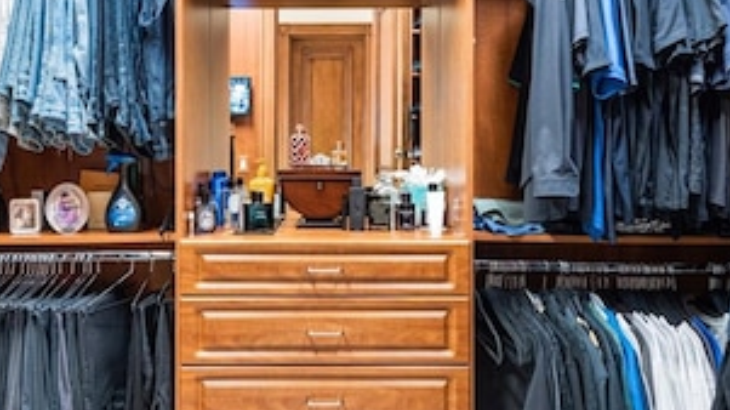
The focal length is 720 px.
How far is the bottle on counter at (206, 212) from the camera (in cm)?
200.6
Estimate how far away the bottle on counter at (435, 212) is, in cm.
200.0
